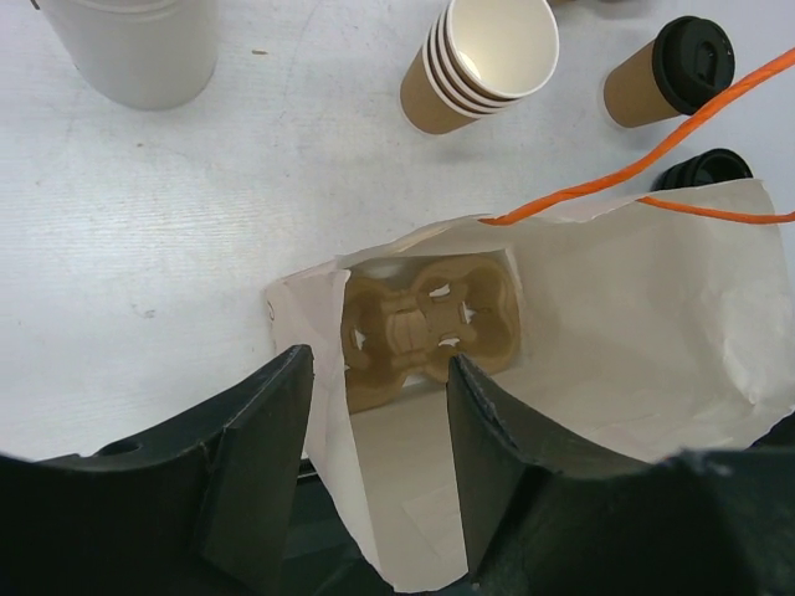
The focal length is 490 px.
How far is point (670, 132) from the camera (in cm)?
55.4
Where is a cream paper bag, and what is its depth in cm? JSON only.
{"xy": [658, 338], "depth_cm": 29.1}
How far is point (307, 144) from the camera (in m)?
0.42
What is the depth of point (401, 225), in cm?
44.6
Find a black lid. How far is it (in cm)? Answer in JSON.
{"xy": [693, 55], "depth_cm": 42.7}
